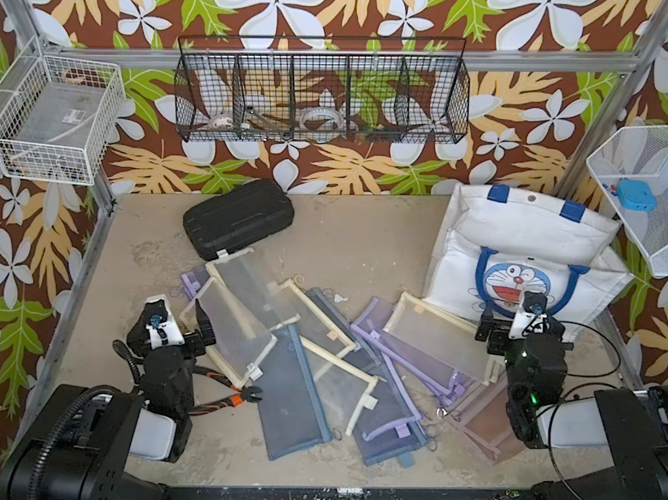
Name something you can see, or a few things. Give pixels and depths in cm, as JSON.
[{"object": "small blue object", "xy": [634, 194], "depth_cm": 87.3}, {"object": "black hard zipper case", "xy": [262, 210], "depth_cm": 112.8}]
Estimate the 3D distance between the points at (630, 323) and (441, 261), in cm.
45.2
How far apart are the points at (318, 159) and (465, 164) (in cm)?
37.3
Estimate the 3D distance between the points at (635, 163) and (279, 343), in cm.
83.2
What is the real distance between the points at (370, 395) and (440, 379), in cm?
14.3
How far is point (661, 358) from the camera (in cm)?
91.2
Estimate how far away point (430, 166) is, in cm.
120.5
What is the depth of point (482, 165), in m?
1.19
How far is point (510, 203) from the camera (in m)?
0.95
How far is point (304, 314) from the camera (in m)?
1.00
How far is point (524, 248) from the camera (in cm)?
99.3
